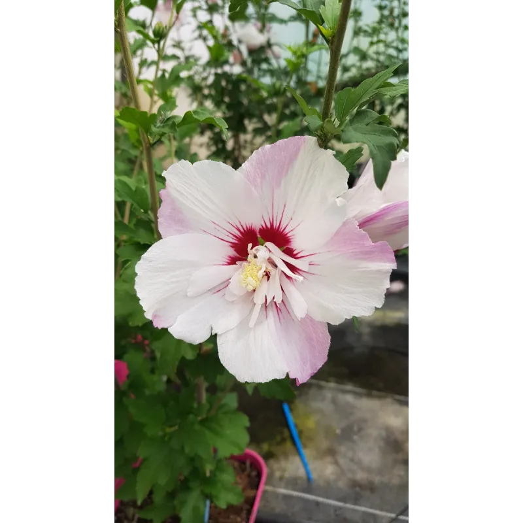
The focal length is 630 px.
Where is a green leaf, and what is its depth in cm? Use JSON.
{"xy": [374, 142], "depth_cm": 24.8}
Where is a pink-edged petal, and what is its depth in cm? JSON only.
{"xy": [299, 190], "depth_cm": 26.1}
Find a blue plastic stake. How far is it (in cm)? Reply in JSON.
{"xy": [297, 440], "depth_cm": 70.9}
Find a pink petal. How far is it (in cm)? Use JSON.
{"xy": [274, 347], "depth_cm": 26.7}
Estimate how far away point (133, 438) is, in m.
0.49
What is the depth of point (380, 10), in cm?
37.6
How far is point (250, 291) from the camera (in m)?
0.28
